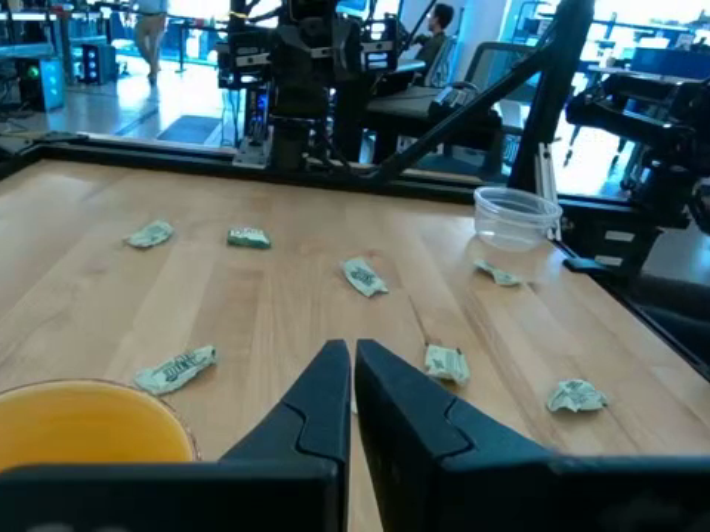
The orange-yellow cup at (59, 421) is on the left or the right of the end effector?
left
Determine the vertical component, in the gripper camera image, of the orange-yellow cup at (59, 421)'s offset from the gripper's pointing line. I need it in inches. No need to be exact. Digits only. Use signs: + is down.
+2
what is distance of the orange-yellow cup at (59, 421) to the camera
I need it in inches. No need to be exact. Digits only.
6
